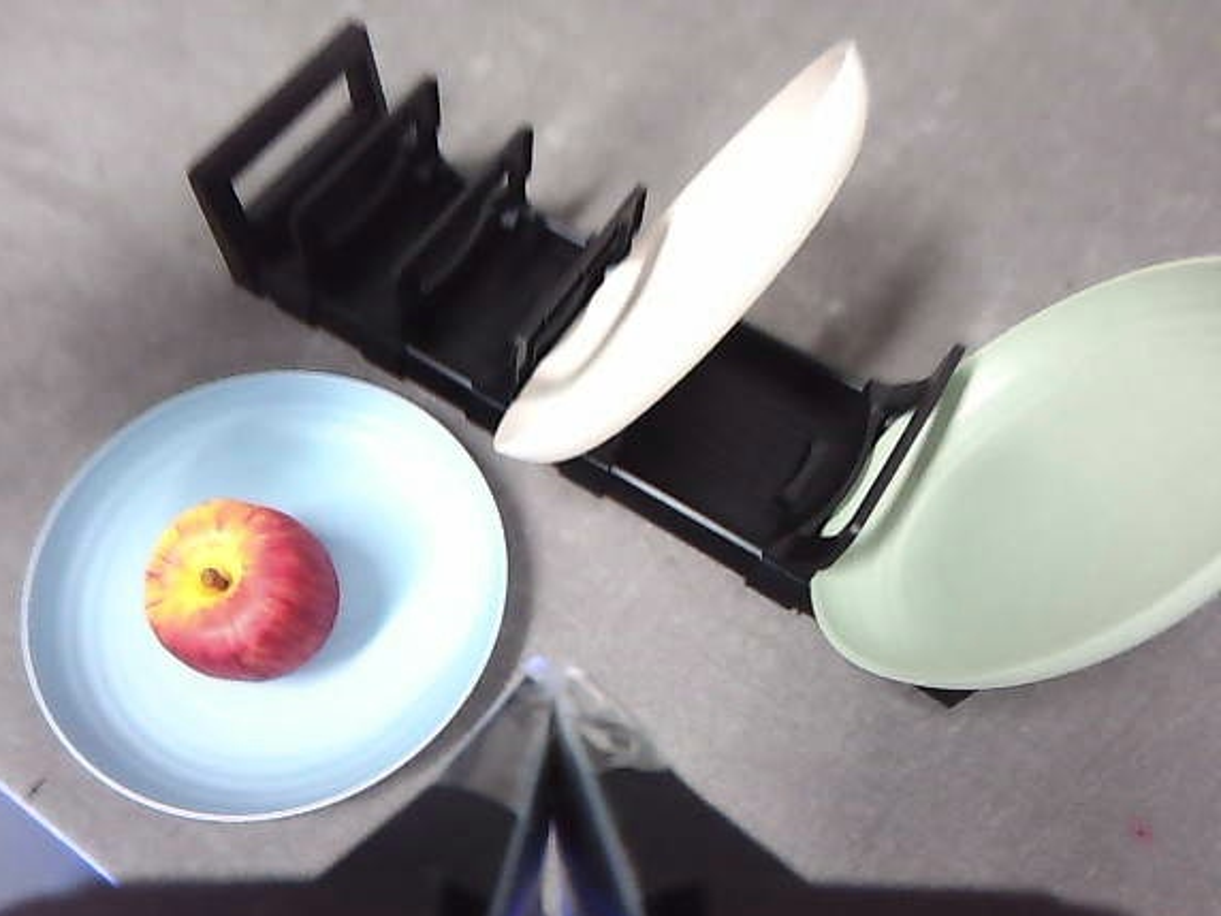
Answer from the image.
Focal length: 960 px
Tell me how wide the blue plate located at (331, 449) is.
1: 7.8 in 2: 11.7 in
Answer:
1: 7.8 in
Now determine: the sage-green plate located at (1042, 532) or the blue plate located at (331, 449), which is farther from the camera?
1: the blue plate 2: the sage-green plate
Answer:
1: the blue plate
